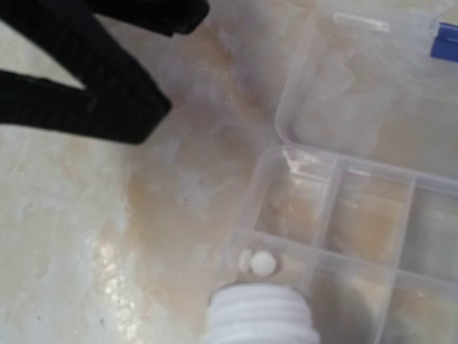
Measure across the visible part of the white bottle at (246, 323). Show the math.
True size ≈ 2.5 cm
Opposite edges: (206, 323), (311, 323)
Size in pixels = 311 - 206 = 105 px
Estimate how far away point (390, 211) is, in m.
0.140
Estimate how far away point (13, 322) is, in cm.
14.3
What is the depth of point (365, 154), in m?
0.152
